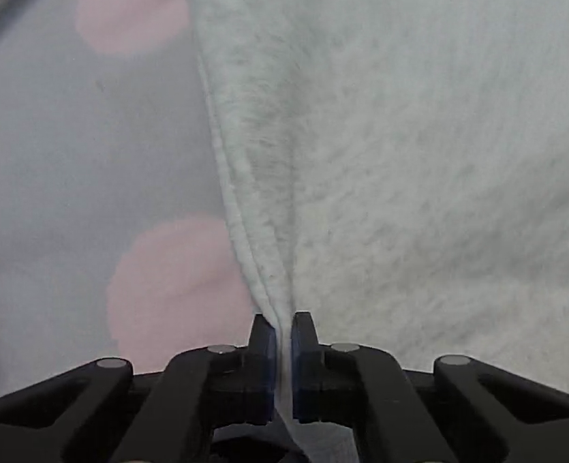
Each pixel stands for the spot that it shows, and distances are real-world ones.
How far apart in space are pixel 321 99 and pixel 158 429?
173mm

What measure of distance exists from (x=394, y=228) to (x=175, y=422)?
147 millimetres

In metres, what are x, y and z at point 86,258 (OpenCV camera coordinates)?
(-0.087, 0.013, 0.213)

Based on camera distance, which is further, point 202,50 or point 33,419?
point 202,50

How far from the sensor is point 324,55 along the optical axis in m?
0.222

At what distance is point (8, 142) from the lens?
0.721 ft

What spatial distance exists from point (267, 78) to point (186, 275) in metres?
0.091

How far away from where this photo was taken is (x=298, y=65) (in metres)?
0.218

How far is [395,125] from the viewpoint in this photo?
0.216 metres

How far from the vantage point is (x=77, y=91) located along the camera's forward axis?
225mm

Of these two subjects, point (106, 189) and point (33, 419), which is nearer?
point (33, 419)

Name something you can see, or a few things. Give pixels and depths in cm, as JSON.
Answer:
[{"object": "grey bed sheet", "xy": [65, 172], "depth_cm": 21.9}, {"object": "light grey sweatshirt", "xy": [453, 56], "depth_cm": 22.4}]

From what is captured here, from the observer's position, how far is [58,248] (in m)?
0.213

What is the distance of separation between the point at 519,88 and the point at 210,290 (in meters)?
0.172

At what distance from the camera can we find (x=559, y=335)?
0.638 feet

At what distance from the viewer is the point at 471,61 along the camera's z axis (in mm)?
224

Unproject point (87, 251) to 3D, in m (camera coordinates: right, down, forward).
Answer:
(-0.087, 0.009, 0.214)
